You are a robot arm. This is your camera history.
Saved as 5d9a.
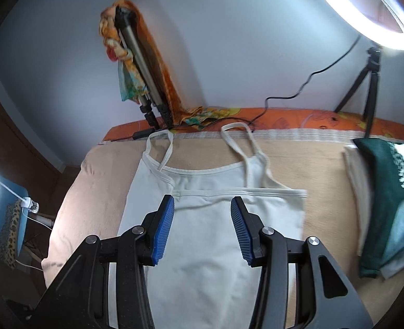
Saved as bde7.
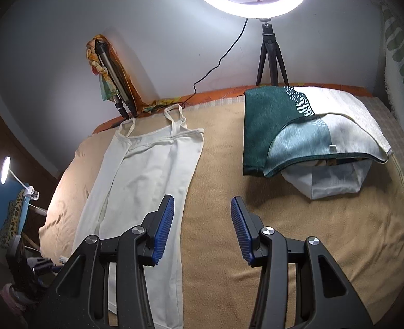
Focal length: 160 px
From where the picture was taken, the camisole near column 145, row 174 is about thirty-one centimetres away.
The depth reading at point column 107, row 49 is thirty-four centimetres.
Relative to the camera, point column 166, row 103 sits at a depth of fifty-one centimetres.
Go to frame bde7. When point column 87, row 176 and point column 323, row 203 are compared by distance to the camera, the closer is point column 323, row 203.
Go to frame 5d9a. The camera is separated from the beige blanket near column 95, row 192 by thirty-four centimetres.
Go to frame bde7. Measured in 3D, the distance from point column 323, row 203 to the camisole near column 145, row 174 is thirty-three centimetres.
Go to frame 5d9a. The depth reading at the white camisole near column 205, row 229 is twenty-two centimetres.
